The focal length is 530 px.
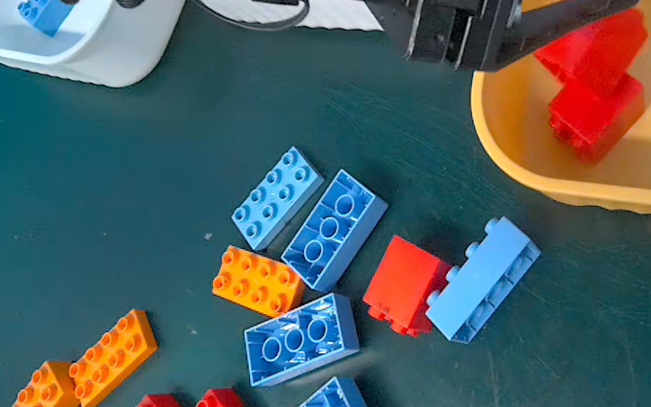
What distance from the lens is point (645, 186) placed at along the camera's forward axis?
26.1 cm

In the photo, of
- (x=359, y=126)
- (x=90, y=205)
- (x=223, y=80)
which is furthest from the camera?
(x=90, y=205)

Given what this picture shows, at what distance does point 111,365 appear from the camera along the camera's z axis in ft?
1.342

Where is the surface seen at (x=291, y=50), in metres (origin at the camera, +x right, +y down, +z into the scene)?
(-0.021, -0.109, 0.425)

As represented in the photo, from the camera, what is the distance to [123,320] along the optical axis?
0.416 m

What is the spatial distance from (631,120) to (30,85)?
0.546m

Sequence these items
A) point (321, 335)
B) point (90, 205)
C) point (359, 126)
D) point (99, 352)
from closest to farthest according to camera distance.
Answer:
point (321, 335)
point (359, 126)
point (99, 352)
point (90, 205)

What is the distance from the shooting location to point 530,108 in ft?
0.979

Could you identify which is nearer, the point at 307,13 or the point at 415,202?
the point at 415,202

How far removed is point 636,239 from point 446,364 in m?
0.123

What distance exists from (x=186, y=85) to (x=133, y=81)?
52 millimetres

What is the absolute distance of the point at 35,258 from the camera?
0.503 meters

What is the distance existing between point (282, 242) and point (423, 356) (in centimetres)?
12.8

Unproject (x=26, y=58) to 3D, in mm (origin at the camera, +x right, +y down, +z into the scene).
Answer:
(-226, -105, 479)

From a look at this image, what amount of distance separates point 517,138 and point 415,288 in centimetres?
9.7

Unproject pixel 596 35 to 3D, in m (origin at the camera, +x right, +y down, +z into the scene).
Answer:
(0.141, -0.082, 0.255)

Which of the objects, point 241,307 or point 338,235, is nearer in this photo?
point 338,235

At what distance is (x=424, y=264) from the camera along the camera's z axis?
11.27 inches

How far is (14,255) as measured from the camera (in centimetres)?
51.7

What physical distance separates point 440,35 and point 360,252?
184 mm

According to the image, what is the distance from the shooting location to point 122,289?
44.1 cm

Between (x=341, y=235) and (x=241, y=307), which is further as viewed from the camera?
(x=241, y=307)

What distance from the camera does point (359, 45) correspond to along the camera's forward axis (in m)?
0.392
